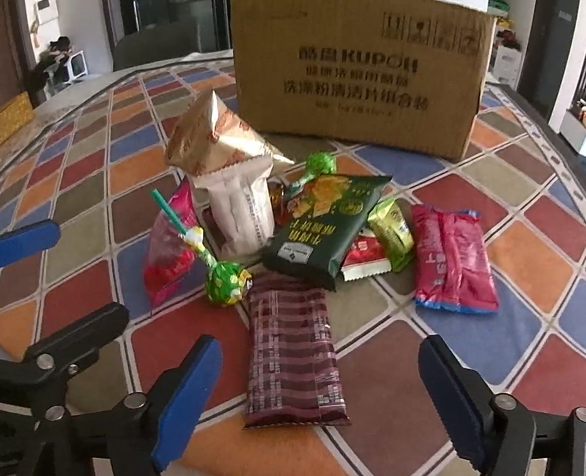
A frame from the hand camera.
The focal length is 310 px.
[request] Camera distance of the maroon plaid snack packet at x=293, y=352? I need it in centimeters.
[reply] 13.8 cm
[request] What's the z-distance of the spot at pixel x=528, y=51 from the camera? I need it in centimeters.
[reply] 211.5 cm
[request] Which object has the greater depth, the spot at pixel x=413, y=95 or the spot at pixel x=64, y=352?
[reply] the spot at pixel x=413, y=95
[request] What's the camera's distance to the spot at pixel x=542, y=323? I need it in centimeters.
[reply] 14.2 cm
[request] Say how far the spot at pixel x=376, y=171 is from the maroon plaid snack packet at x=293, y=352. I need it in centimeters.
[reply] 18.1 cm
[request] How far away from the viewer does the spot at pixel x=411, y=136 sit? I need it in centimeters.
[reply] 26.2 cm
[request] need distance the spot at pixel x=542, y=323 to the spot at pixel x=411, y=136
I need it in centimeters.
[reply] 19.7 cm
[request] Quick one: depth of the spot at pixel x=376, y=171? I need it in centimeters.
[reply] 26.0 cm
